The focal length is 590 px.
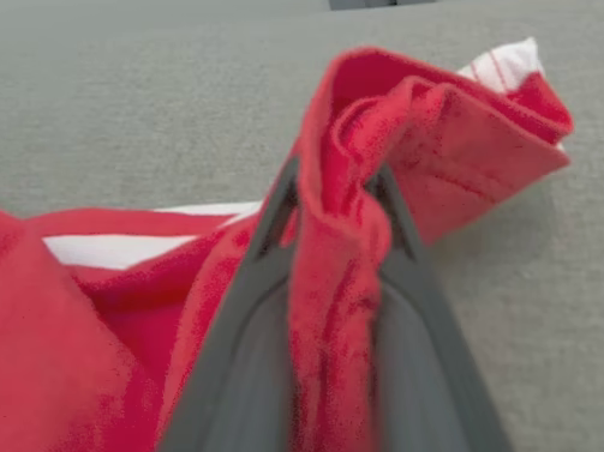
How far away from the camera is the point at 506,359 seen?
151 millimetres

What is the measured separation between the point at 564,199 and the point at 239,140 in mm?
123

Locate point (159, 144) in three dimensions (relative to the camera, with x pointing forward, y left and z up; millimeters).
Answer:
(247, 59, 34)

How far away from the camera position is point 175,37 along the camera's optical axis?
1.076 ft

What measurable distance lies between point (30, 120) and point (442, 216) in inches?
9.22

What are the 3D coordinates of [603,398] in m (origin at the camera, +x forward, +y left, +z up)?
(0.140, -0.071, -0.041)

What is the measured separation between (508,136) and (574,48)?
13.1cm

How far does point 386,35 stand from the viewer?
271mm

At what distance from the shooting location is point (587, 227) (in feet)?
0.554

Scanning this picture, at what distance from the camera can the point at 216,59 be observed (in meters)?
0.292

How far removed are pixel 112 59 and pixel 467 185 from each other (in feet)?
0.827

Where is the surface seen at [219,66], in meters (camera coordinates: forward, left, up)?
(0.285, 0.041, 0.079)

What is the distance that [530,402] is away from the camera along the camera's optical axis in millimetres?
144

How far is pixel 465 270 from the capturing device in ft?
0.559

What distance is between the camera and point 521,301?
0.160 metres

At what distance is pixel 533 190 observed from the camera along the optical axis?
182 millimetres
